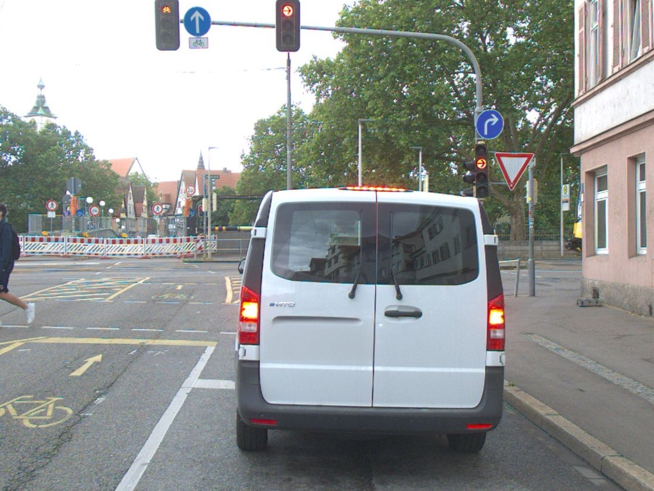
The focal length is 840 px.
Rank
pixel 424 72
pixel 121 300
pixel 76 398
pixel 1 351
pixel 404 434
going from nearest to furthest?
pixel 404 434
pixel 76 398
pixel 1 351
pixel 121 300
pixel 424 72

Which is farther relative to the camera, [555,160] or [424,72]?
[555,160]

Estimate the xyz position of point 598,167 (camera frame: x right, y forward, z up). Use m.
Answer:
(5.89, 18.09, 1.62)

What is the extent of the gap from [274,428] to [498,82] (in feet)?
134

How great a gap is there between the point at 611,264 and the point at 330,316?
13273 mm

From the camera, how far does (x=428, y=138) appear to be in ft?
140

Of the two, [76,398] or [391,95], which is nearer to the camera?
[76,398]

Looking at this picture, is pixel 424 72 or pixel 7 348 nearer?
pixel 7 348

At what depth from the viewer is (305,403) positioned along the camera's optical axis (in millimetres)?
5420

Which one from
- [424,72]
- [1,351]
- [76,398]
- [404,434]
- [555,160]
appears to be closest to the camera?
[404,434]

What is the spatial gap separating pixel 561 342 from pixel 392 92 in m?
30.6

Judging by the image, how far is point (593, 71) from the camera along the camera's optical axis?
18710 mm

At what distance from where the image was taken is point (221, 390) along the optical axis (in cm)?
853

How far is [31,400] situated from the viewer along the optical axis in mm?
7882

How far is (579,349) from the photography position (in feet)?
38.0

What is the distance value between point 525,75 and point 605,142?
26809 millimetres

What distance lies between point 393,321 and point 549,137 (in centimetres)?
4883

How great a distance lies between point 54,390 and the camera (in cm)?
833

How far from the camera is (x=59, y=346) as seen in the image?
445 inches

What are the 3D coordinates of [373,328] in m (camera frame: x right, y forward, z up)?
(0.31, 5.44, -0.52)

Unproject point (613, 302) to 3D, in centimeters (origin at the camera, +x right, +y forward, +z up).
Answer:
(592, 1726, -111)

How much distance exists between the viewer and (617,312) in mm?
15784

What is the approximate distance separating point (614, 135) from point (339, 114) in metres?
29.1
